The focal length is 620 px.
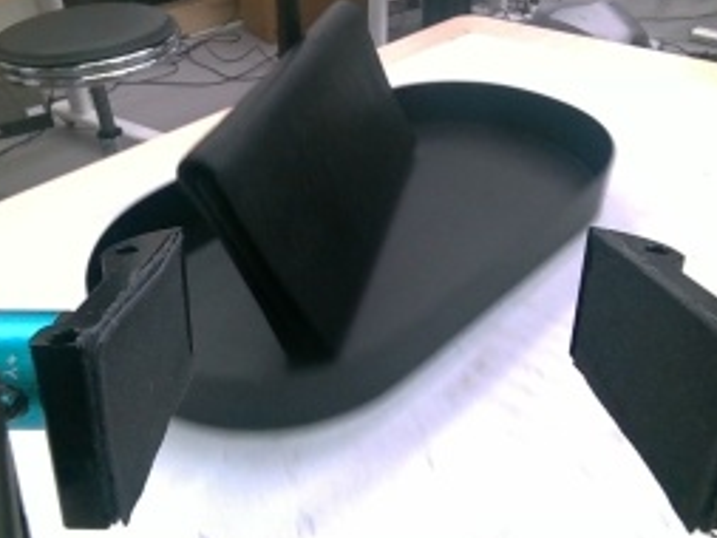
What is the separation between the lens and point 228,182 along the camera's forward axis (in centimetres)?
20.8

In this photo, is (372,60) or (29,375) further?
(372,60)

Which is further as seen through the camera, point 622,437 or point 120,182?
point 120,182

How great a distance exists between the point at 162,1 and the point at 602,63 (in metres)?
2.456

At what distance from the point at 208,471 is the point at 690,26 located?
2996 millimetres

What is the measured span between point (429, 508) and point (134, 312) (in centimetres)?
14.9

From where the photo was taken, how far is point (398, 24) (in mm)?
2491

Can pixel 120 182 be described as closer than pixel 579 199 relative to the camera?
No

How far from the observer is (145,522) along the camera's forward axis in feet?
0.644

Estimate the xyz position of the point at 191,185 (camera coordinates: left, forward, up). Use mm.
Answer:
(57, 207, 29)

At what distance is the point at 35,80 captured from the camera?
943 mm

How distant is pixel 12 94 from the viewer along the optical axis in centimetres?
199.5

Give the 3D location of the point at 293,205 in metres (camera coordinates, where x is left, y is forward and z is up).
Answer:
(0.026, 0.240, 0.025)

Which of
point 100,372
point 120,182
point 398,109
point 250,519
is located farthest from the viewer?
point 120,182

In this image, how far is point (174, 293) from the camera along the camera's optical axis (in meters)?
0.096

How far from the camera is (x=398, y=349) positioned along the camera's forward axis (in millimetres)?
225

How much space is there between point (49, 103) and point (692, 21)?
8.505ft

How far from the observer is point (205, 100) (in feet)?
6.890

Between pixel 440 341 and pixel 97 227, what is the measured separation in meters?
0.202

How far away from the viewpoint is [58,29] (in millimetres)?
1030

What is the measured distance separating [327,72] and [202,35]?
266.9cm

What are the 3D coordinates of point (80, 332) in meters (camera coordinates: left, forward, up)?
(0.033, 0.072, -0.008)

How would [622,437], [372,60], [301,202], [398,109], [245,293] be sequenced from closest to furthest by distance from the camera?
[622,437]
[301,202]
[245,293]
[372,60]
[398,109]
